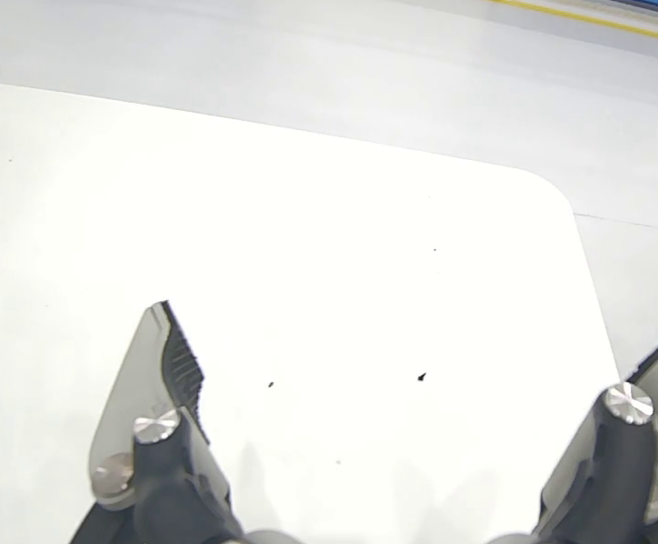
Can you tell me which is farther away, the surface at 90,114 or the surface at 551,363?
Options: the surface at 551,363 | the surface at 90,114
the surface at 90,114
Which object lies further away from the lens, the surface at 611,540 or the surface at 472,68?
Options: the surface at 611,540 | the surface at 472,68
the surface at 472,68
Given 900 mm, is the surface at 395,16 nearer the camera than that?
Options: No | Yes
No
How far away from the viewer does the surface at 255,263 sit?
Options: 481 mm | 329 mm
329 mm
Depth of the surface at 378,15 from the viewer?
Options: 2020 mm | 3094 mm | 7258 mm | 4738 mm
2020 mm
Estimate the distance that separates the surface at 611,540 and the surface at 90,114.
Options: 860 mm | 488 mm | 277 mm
488 mm
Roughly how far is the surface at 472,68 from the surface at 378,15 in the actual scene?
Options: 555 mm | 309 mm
555 mm
